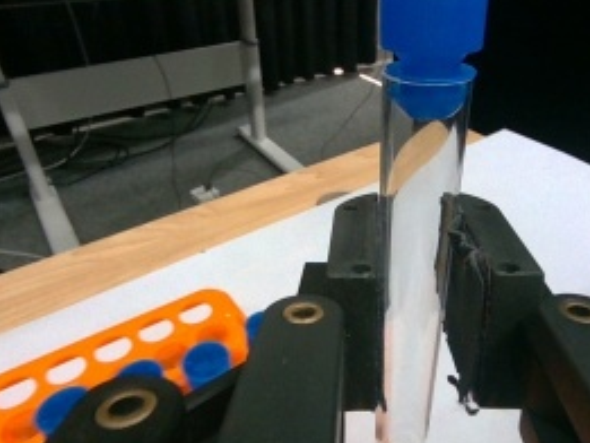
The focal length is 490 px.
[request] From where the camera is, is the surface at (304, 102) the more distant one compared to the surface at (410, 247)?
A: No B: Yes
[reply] B
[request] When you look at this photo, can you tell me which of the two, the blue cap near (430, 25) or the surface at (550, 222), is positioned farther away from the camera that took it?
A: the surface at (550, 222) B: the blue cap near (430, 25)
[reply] A
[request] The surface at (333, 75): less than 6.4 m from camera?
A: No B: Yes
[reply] B
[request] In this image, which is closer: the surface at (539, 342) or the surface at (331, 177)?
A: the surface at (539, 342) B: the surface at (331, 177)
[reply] A
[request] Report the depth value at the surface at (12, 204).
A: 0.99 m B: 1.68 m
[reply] B
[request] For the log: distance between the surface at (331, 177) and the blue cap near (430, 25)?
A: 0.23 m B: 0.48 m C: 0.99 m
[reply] B
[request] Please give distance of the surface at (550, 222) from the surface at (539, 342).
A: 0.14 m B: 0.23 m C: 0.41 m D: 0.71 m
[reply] C
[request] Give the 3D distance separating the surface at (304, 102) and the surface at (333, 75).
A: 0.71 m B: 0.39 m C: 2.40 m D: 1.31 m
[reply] B
